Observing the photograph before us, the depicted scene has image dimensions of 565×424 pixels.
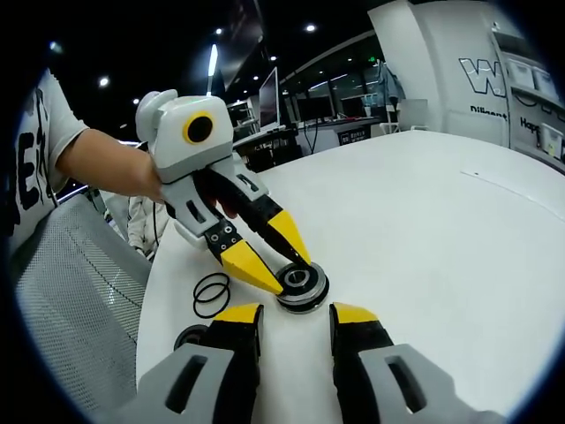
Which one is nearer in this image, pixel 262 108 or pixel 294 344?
pixel 294 344

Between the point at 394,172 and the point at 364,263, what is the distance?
0.831 feet

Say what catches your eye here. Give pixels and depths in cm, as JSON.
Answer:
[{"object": "wheel", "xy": [302, 284], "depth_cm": 12.8}]

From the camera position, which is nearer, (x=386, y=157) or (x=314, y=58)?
(x=386, y=157)

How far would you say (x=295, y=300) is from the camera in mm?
121

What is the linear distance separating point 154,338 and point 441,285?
26.1 centimetres

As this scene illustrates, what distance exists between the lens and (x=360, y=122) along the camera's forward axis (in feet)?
5.986

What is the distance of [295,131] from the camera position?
2.415ft

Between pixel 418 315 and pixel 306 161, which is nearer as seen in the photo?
pixel 418 315

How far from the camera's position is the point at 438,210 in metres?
0.184

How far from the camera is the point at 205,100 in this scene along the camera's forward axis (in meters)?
0.117

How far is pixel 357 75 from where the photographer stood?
275.4 cm

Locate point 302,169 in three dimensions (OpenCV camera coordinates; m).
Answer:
(0.031, -0.125, 0.475)

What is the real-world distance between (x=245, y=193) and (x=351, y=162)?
13.83 inches

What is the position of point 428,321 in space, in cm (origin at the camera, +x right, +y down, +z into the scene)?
(9.4, 7.1, 8.6)

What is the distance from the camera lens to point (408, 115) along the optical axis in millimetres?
1702

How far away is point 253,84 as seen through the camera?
12.863 ft

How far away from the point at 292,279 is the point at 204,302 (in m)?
0.094
